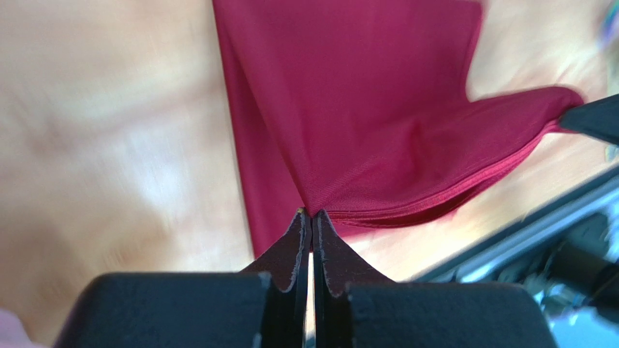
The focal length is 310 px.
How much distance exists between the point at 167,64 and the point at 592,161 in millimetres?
519

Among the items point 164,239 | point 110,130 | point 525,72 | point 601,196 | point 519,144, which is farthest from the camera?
point 601,196

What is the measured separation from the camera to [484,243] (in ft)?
1.27

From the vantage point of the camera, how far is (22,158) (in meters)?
0.23

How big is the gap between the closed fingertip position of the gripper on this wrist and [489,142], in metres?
0.14

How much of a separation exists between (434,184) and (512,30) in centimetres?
26.0

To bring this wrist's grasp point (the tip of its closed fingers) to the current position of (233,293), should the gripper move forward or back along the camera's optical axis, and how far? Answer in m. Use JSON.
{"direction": "back", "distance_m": 0.117}

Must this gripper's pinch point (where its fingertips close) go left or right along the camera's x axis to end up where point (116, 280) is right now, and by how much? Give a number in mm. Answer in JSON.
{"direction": "left", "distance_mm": 20}

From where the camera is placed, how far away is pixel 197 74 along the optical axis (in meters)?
0.25

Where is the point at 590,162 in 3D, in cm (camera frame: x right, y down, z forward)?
(36.8, -2.0, 41.3)

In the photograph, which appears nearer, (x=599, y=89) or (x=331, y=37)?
(x=331, y=37)

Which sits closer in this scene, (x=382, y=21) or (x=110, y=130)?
(x=110, y=130)

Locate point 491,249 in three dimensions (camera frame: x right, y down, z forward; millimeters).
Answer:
(222, 90, 390)

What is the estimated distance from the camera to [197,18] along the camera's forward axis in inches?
9.54

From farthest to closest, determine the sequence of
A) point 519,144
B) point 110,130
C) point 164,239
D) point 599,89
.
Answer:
point 599,89 > point 164,239 > point 110,130 > point 519,144

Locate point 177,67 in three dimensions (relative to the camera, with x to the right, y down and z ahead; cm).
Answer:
(-10.7, -8.6, 24.6)

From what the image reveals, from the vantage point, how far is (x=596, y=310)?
0.35 m

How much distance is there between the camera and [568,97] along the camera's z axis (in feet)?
0.71

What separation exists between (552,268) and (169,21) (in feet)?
1.68

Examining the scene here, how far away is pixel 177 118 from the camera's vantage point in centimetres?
25.3

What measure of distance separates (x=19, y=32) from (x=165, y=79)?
9.3 centimetres

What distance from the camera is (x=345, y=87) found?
279 millimetres

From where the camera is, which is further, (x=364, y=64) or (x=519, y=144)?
(x=364, y=64)

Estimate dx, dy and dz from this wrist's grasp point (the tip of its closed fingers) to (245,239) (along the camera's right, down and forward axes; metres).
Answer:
(-0.063, 0.039, 0.143)

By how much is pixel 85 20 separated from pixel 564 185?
539 mm

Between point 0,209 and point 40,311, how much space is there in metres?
0.09

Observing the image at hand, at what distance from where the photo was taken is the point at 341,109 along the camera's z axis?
0.901 ft
